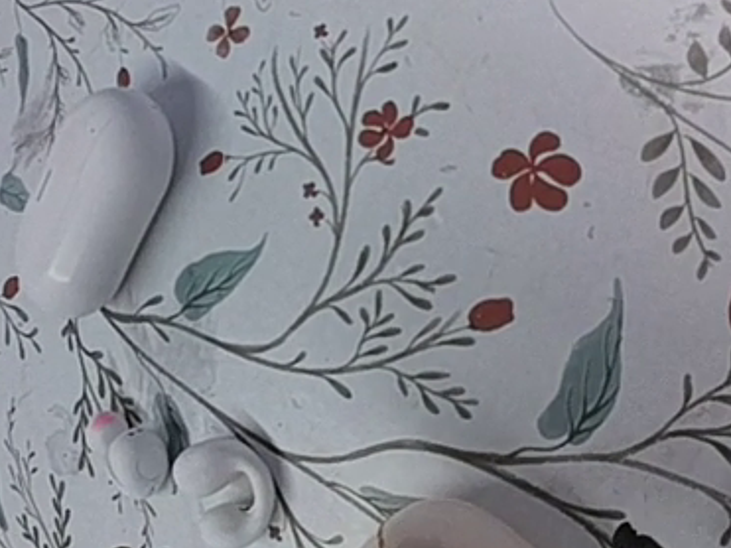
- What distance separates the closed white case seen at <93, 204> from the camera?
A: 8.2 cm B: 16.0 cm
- B
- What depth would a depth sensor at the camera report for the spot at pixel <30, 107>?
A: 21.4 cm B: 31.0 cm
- A
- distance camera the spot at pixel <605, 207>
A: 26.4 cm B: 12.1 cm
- B
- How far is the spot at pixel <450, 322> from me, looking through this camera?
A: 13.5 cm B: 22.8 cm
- A
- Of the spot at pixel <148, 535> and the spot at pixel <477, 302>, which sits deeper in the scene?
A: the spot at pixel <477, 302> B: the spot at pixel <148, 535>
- B
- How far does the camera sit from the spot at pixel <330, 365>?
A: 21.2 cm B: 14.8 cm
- B
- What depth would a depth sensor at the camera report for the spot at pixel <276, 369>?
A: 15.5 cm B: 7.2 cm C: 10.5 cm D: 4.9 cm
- A
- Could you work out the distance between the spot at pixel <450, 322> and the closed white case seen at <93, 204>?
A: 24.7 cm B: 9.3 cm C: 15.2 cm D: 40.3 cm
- B
